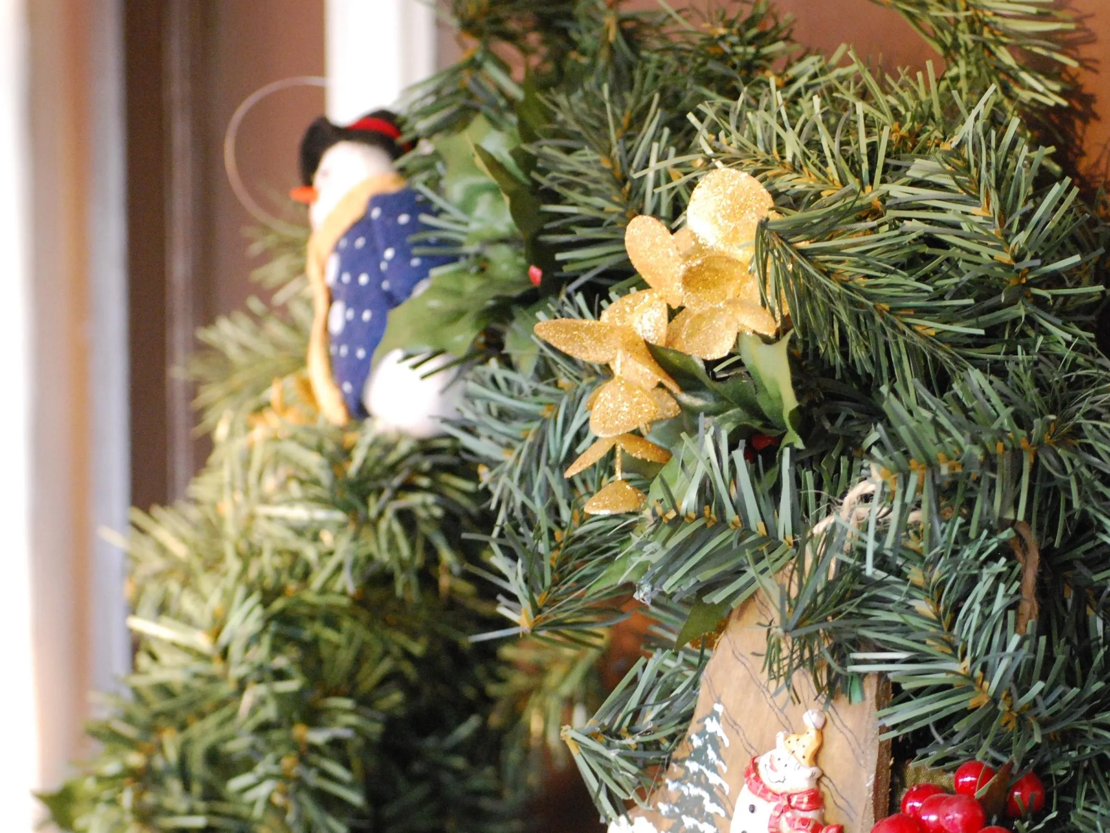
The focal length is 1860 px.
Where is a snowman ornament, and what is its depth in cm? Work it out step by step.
Pixel: (366, 277)
Edges: (348, 125), (387, 427)
Apparent span = sqrt((387 - 348)**2 + (427 - 125)**2) = 305 px
Real span ~ 9.0 cm
Distance = focal length * real span / apparent span = 1860 * 9.0 / 305 = 54.9 cm
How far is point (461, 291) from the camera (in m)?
0.507
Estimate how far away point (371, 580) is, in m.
0.562
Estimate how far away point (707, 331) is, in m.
0.430
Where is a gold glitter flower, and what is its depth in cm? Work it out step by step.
Pixel: (648, 318)
Edges: (585, 506), (744, 173)
Apparent span = sqrt((744 - 585)**2 + (506 - 173)**2) = 369 px
Real span ~ 8.6 cm
Distance = focal length * real span / apparent span = 1860 * 8.6 / 369 = 43.3 cm
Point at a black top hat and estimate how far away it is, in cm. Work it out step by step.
Pixel: (355, 132)
Edges: (300, 151), (398, 126)
Apparent span = sqrt((398 - 300)**2 + (151 - 126)**2) = 101 px
Real span ~ 3.1 cm
Distance = focal length * real span / apparent span = 1860 * 3.1 / 101 = 57.1 cm
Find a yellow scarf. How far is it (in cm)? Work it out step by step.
Pixel: (324, 292)
Edges: (320, 412), (357, 183)
Apparent span = sqrt((357 - 320)**2 + (412 - 183)**2) = 232 px
Real span ~ 7.0 cm
Distance = focal length * real span / apparent span = 1860 * 7.0 / 232 = 56.1 cm
